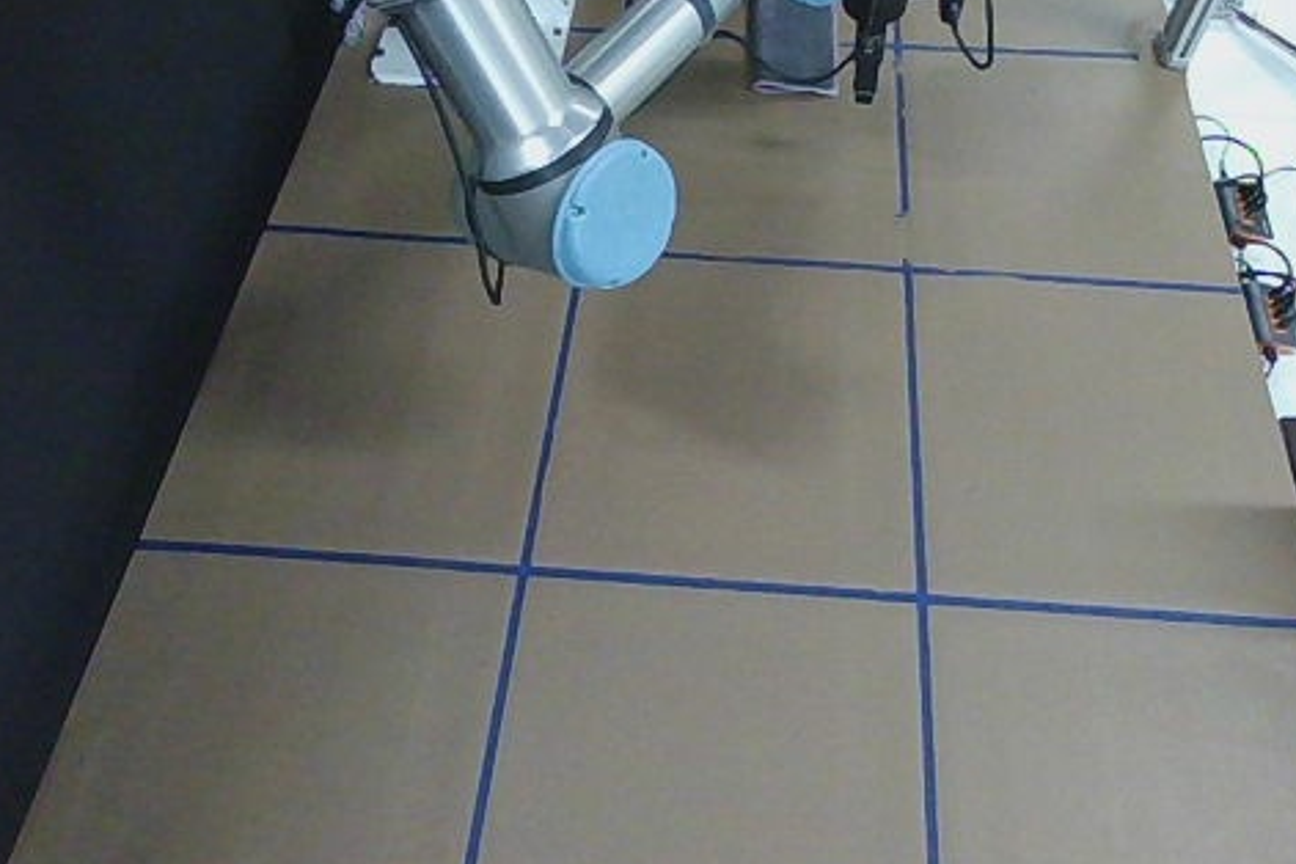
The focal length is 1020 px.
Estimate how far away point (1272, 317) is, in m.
1.279
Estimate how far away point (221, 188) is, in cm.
135.5
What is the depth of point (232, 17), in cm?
132.2
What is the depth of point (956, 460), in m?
1.092
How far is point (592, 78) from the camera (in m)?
0.940
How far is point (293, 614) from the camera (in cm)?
99.9
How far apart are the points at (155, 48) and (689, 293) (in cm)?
66.7
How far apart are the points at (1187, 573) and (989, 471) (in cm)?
21.3
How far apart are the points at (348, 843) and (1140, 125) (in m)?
1.242
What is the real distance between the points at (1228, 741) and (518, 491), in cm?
72.1
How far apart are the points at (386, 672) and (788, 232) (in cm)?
66.8
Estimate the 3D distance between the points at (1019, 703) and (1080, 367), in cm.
38.7
